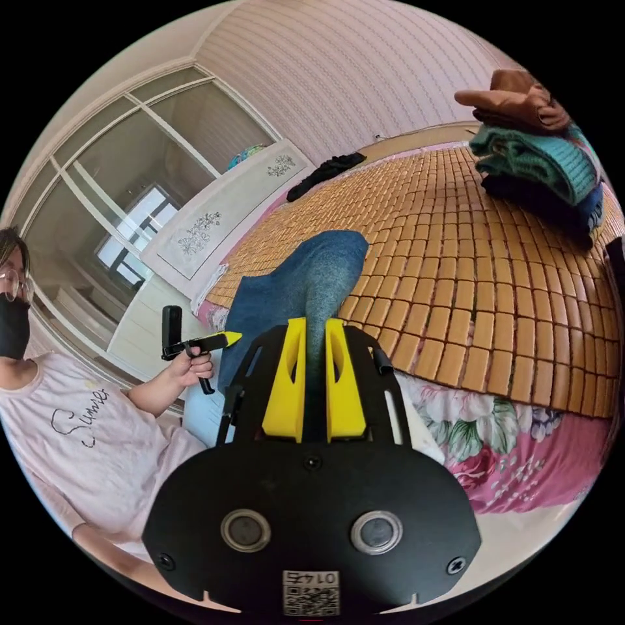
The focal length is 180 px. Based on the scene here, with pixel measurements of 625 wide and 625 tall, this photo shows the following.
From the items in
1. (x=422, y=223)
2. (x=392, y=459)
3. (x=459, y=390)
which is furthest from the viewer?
(x=422, y=223)

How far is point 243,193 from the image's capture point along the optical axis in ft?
4.436

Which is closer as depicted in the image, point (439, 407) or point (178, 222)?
point (439, 407)

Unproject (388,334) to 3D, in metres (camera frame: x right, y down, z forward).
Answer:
(0.100, 0.017, 0.235)

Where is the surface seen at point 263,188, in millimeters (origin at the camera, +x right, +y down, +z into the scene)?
(-493, -1275, 1451)

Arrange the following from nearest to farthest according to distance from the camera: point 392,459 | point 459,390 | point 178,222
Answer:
point 392,459 < point 459,390 < point 178,222

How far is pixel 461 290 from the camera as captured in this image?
199 mm

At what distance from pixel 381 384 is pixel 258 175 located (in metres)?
2.015

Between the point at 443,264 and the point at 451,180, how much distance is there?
34.8 centimetres

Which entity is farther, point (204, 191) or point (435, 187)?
point (204, 191)

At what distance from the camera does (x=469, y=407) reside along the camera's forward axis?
0.136m

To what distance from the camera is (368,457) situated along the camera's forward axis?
45mm

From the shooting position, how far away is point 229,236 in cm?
137.7

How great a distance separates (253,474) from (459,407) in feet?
0.667

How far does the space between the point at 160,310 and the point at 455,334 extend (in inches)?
73.99

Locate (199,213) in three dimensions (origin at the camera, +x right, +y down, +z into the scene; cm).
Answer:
(-95.3, -88.3, 117.7)

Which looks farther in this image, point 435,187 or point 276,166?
point 276,166

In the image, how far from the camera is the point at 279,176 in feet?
4.933

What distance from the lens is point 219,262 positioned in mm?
1366

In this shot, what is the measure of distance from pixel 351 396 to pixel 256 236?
4.021 feet

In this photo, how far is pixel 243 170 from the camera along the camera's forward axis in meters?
1.288

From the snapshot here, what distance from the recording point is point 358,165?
2.882 ft

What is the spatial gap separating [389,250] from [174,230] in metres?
1.593
